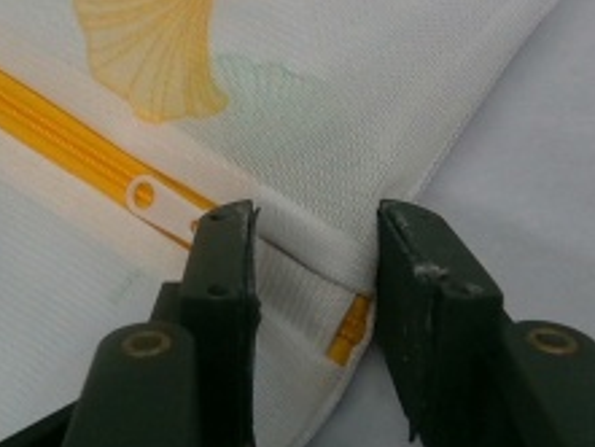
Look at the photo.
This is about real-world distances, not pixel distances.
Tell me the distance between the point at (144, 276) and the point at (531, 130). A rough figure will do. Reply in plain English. Between the point at (144, 276) and the point at (531, 130), the distance is 3 inches.
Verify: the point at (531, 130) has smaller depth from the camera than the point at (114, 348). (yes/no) no
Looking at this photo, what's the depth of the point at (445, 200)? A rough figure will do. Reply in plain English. The z-distance from the camera to the point at (445, 200) is 4 inches.
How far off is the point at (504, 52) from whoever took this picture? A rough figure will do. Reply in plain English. The camera sees the point at (504, 52) at a depth of 5 inches.
